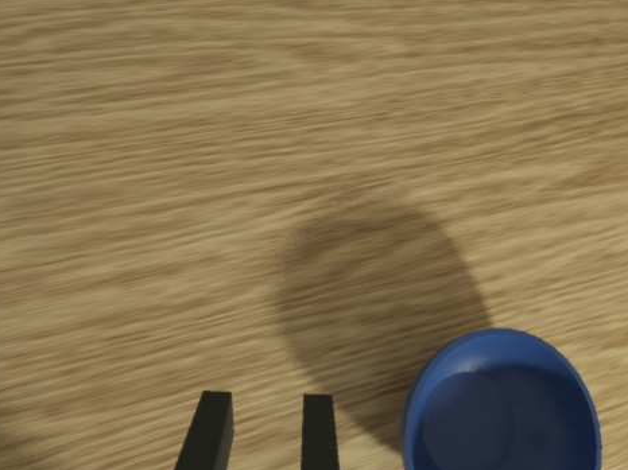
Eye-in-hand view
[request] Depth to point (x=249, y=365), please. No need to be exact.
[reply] The distance between the lens and point (x=249, y=365) is 220 mm.
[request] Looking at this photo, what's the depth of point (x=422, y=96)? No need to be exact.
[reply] In camera coordinates, point (x=422, y=96) has a depth of 270 mm.
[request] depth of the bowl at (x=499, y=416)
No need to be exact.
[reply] From where the picture was taken, the bowl at (x=499, y=416) is about 241 mm away.
